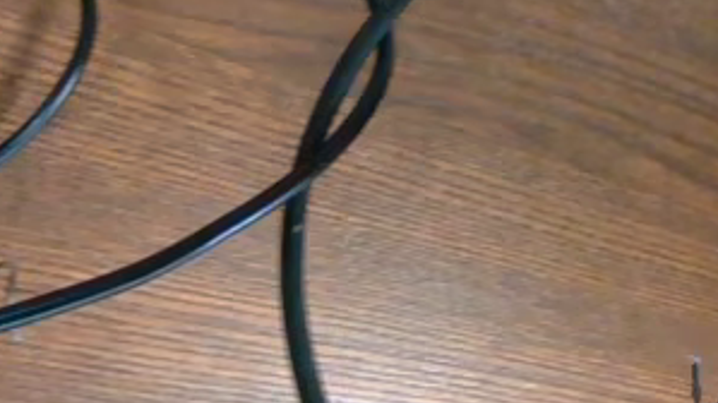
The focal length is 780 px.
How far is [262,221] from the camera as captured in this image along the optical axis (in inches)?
7.46

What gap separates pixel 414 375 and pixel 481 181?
5.5 centimetres

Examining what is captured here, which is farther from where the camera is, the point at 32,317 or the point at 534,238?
the point at 534,238

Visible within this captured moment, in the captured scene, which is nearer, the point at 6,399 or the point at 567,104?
the point at 6,399

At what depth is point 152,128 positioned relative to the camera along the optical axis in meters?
0.176

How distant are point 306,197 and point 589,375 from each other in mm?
108

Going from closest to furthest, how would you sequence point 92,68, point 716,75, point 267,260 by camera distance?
point 92,68
point 267,260
point 716,75

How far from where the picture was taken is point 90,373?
0.582 ft

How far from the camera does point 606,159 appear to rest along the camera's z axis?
232 mm

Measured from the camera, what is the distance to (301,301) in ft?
0.644

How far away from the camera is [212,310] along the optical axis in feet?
0.614

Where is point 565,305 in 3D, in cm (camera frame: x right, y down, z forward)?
(6.0, 3.0, 23.2)

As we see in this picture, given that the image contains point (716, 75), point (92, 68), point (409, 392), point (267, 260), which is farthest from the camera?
point (716, 75)

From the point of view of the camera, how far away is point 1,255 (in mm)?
166

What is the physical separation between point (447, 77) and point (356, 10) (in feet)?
0.103

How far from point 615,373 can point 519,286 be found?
48 millimetres

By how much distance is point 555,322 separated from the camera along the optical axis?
0.760ft

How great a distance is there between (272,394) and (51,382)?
0.052 meters

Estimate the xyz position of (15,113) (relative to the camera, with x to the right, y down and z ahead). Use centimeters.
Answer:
(-7.3, -1.9, 16.3)

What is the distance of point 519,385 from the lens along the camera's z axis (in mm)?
229

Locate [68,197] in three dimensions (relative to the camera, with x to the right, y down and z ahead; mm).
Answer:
(-64, -1, 170)

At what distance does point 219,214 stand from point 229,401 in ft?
0.151

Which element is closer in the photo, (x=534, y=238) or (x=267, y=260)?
(x=267, y=260)
